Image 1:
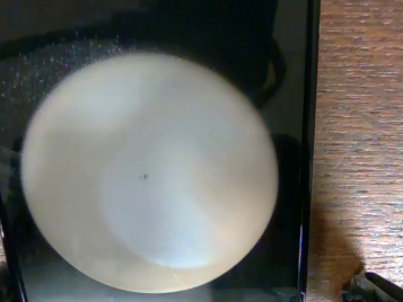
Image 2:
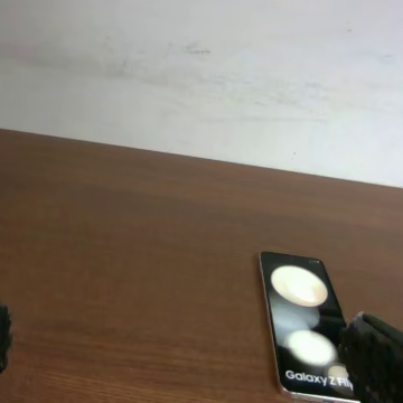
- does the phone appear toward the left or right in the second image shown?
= right
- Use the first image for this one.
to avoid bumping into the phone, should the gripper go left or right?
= right
